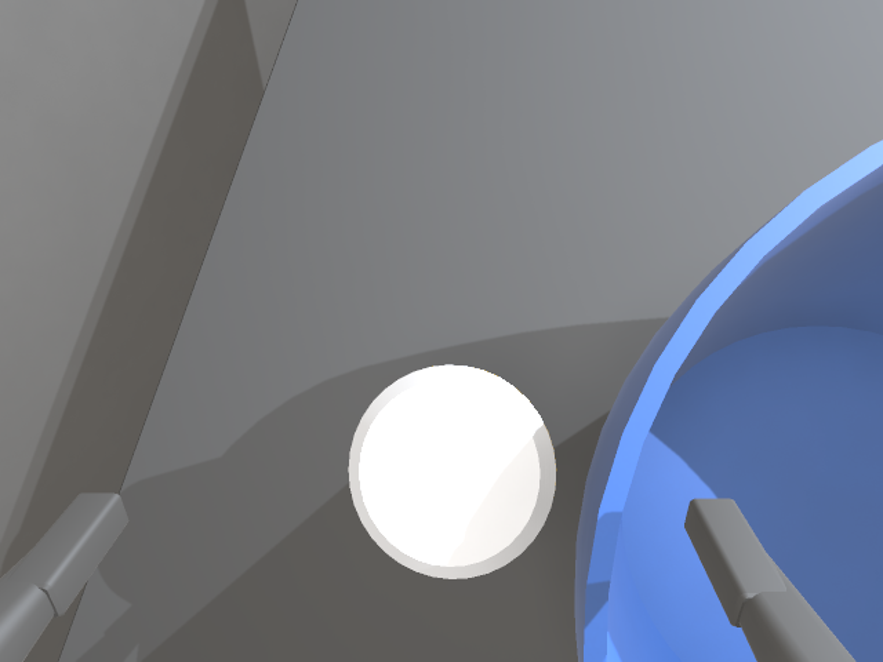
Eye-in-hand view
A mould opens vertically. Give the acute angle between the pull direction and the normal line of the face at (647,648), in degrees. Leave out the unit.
72

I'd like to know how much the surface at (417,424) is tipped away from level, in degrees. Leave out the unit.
0

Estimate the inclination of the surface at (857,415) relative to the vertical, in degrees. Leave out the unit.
90

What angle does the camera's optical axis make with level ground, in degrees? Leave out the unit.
79

